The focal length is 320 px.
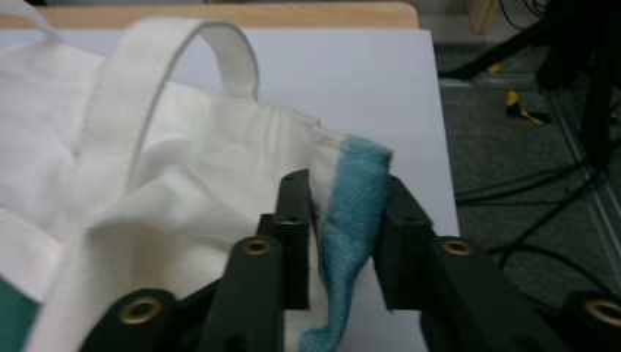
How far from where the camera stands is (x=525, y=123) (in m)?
1.045

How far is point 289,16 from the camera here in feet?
1.275

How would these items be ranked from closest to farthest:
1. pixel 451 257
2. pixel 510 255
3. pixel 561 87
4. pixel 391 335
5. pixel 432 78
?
pixel 451 257 → pixel 391 335 → pixel 432 78 → pixel 510 255 → pixel 561 87

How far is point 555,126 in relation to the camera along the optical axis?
1.025m

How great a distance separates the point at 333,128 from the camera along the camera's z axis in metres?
0.247

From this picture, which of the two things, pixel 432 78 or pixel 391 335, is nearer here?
pixel 391 335

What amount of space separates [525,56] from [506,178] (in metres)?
0.608

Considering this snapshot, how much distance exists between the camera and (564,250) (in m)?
0.807

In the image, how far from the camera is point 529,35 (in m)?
0.991

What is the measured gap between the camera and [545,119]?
3.437 ft

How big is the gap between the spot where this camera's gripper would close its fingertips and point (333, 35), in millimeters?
255

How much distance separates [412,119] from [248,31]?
204mm

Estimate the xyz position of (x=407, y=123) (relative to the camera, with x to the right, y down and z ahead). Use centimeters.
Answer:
(7.5, -3.9, 24.3)

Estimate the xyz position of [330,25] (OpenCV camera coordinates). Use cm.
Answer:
(2.4, -17.4, 36.9)

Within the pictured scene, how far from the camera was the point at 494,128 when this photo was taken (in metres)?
1.047

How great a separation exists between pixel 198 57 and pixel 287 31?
9.5cm

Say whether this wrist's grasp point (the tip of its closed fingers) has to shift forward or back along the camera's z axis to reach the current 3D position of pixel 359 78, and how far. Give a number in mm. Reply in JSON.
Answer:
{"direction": "forward", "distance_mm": 167}

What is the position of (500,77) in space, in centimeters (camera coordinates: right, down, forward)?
(70.6, -36.5, 117.2)

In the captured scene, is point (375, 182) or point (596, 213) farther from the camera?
point (596, 213)

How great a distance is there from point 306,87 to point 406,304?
0.230m

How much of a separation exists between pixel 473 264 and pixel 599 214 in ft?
3.576

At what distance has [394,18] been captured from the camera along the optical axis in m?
0.367

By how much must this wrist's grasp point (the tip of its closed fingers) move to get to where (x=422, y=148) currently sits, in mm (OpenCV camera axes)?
(72, -26, 116)

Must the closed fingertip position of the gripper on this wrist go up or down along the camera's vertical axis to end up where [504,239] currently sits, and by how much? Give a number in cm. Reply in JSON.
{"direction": "down", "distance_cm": 16.3}

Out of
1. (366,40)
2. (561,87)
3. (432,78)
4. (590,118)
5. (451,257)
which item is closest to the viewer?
(451,257)

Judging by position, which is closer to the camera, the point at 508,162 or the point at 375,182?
the point at 375,182

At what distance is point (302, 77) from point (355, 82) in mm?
48
